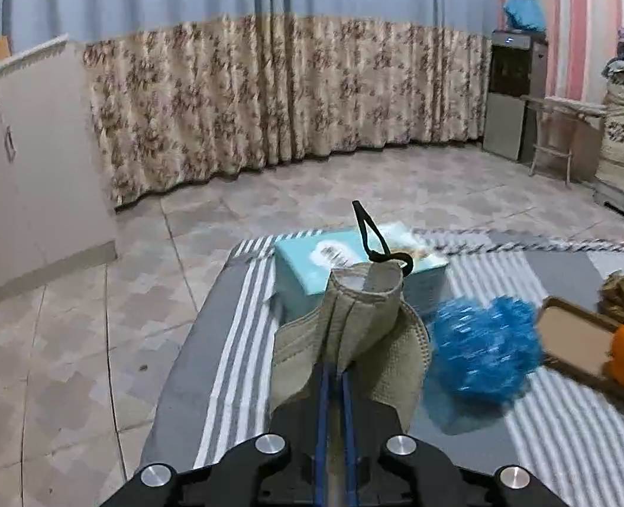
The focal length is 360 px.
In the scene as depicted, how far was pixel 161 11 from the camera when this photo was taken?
1480 mm

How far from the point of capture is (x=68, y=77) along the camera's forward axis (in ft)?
3.213

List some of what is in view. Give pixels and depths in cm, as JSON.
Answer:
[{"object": "beige face mask", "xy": [357, 334], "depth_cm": 11.0}]

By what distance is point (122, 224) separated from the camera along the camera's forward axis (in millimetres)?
1682

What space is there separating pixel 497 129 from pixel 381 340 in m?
2.922

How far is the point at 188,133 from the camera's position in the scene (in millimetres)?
1885

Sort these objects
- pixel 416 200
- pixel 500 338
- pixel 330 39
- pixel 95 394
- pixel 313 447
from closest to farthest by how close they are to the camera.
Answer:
pixel 313 447
pixel 500 338
pixel 95 394
pixel 416 200
pixel 330 39

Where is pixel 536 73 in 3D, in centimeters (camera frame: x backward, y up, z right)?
(-209.2, 137.9, 161.9)

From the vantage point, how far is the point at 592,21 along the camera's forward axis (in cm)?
161.1

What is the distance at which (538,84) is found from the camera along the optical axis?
213.6 cm

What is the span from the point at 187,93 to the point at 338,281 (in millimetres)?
2000

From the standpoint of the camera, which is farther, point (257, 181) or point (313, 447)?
point (257, 181)

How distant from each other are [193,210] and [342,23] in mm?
1460

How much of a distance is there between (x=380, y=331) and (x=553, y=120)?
281.3 centimetres

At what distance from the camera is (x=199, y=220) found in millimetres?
1631

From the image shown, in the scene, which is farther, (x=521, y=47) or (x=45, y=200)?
(x=521, y=47)

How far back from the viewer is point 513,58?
7.033ft

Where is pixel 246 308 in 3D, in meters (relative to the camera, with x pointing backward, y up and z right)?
(-0.275, -0.042, -0.051)
